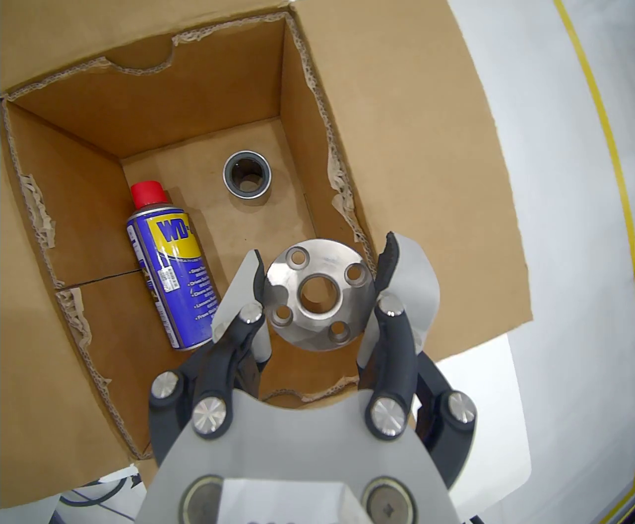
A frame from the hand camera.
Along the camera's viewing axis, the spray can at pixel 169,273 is 10.0 inches out.
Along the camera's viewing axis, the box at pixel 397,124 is 6.9 inches out.
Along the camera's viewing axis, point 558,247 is 16.2 inches out.
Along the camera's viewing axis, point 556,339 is 16.3 inches out.
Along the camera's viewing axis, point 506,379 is 15.4 inches out.
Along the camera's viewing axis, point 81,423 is 6.5 inches out.
